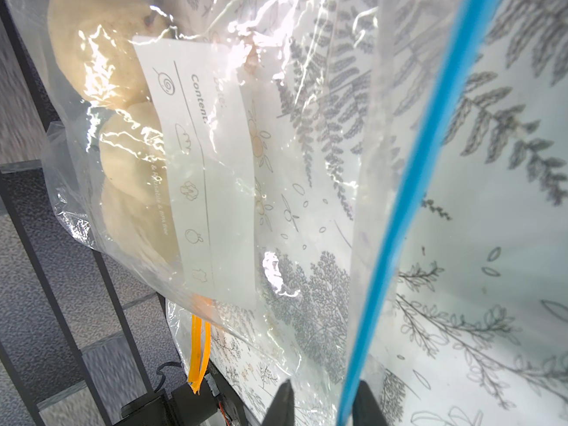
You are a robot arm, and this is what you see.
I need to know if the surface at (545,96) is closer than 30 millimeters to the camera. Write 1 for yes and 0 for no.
0
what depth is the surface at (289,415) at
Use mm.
77 millimeters.
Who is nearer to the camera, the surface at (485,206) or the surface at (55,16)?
The surface at (485,206).
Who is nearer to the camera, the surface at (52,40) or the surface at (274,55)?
The surface at (274,55).
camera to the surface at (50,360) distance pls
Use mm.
627 millimeters.
